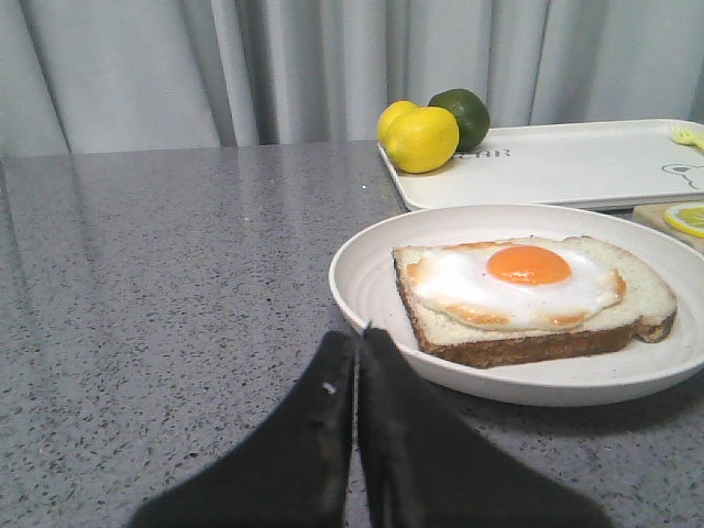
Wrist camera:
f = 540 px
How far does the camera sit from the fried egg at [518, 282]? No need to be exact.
The camera is 0.27 m from the fried egg at [518, 282].
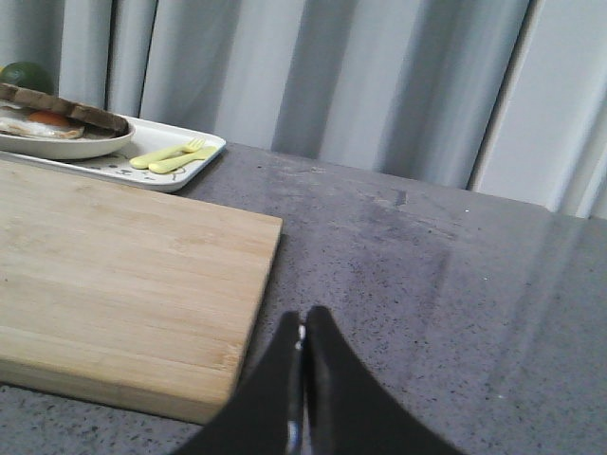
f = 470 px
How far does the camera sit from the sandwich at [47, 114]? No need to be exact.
The camera is 0.52 m from the sandwich at [47, 114].
